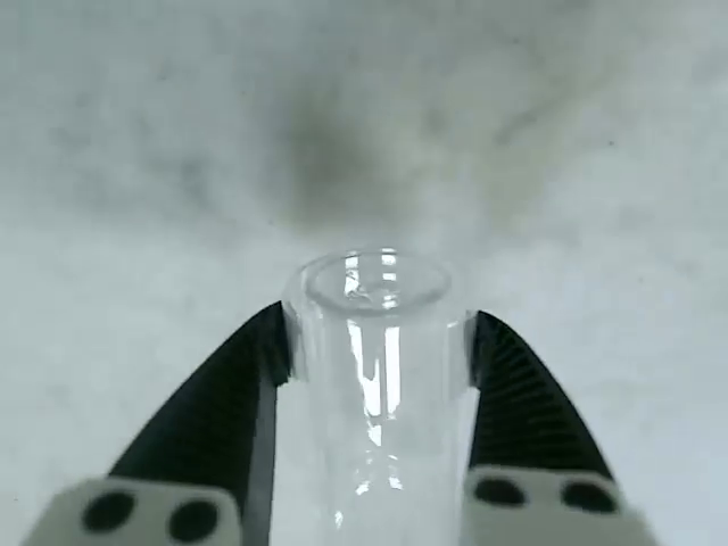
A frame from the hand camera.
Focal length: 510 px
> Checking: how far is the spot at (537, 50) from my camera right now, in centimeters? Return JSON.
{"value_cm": 13.8}
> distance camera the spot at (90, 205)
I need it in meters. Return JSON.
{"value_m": 0.160}
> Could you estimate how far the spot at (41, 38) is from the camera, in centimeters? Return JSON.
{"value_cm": 13.6}
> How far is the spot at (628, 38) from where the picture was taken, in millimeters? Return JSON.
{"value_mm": 139}
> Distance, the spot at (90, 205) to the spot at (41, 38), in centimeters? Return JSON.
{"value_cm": 4.8}
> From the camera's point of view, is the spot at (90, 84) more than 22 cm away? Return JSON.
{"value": false}
